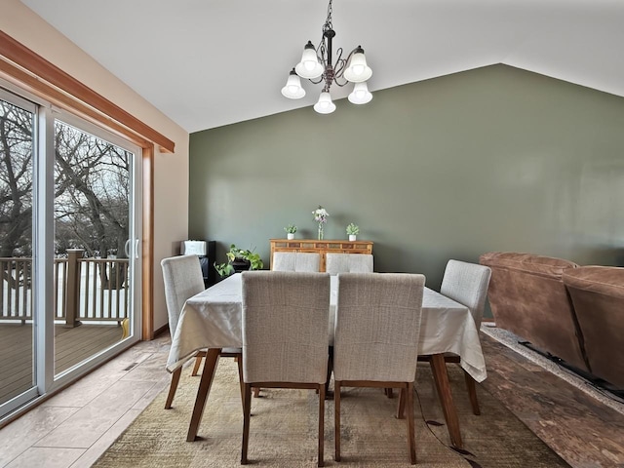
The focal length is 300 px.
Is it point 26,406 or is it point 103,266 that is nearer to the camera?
point 26,406

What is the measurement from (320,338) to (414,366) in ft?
1.59

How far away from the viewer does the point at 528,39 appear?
320 centimetres

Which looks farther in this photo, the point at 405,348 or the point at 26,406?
the point at 26,406

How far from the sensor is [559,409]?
1887 millimetres

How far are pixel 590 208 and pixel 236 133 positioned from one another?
186 inches

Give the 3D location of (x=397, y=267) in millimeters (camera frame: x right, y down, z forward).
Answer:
(1115, 440, 3879)

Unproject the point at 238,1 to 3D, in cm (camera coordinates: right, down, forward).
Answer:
(-51, -160, 205)

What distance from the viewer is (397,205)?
3.89 metres

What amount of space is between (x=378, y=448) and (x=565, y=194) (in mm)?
4120

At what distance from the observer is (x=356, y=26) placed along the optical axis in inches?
103

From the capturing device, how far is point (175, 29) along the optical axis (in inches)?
84.8

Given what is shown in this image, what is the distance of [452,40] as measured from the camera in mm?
3080

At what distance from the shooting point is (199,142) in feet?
12.9

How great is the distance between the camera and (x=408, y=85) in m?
3.91

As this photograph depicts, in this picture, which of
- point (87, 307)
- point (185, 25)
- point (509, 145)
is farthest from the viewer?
point (509, 145)

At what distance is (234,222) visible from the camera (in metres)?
3.93

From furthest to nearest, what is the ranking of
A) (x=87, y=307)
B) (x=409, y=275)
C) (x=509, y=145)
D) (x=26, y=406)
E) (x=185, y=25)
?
1. (x=509, y=145)
2. (x=87, y=307)
3. (x=185, y=25)
4. (x=26, y=406)
5. (x=409, y=275)

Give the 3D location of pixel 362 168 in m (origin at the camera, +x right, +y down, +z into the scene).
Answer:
(0.66, -0.87, 3.90)

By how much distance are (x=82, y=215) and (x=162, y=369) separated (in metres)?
1.38

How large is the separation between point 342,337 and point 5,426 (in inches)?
76.3

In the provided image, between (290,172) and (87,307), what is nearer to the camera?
(87,307)

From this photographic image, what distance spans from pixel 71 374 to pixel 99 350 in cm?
39
